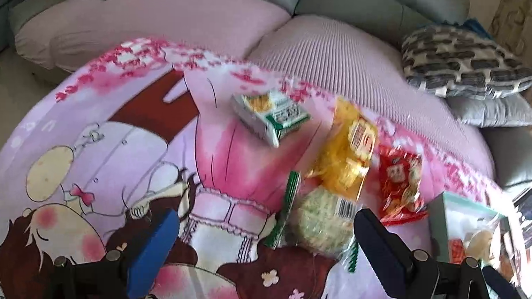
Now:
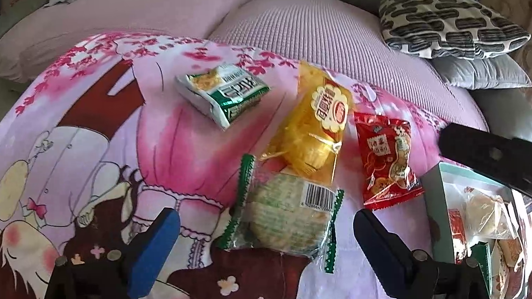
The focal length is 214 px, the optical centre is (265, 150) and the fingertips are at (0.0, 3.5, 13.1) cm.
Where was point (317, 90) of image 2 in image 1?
[352, 124]
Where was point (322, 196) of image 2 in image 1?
[351, 209]
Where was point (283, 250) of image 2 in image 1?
[320, 249]
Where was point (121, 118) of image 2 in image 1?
[179, 125]
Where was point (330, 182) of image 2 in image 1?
[356, 199]
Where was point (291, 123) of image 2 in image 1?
[331, 149]
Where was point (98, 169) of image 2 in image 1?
[156, 167]
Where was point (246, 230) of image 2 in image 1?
[288, 232]
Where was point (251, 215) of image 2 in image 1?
[297, 219]
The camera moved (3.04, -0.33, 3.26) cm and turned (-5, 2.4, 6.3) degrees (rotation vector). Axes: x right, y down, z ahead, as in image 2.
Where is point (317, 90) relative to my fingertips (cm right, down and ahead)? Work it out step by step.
In image 1: (352, 124)
Lens distortion: too large to triangulate
Estimated depth ≈ 15.7 cm
Right of the camera ≈ 4.0 cm
Down from the camera ≈ -4.6 cm
Offset = (right, down, depth) − fingertips = (4.0, -4.6, 15.7) − (0.0, 3.5, 13.1) = (4.0, -8.1, 2.6) cm
Between the fingers? no
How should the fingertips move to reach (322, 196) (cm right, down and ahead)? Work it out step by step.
In image 1: (351, 209)
Lens distortion: too large to triangulate
Estimated depth ≈ 13.2 cm
Right of the camera ≈ 3.7 cm
Down from the camera ≈ 2.9 cm
Offset = (right, down, depth) − fingertips = (3.7, 2.9, 13.2) − (0.0, 3.5, 13.1) = (3.7, -0.6, 0.1) cm
Between the fingers? maybe
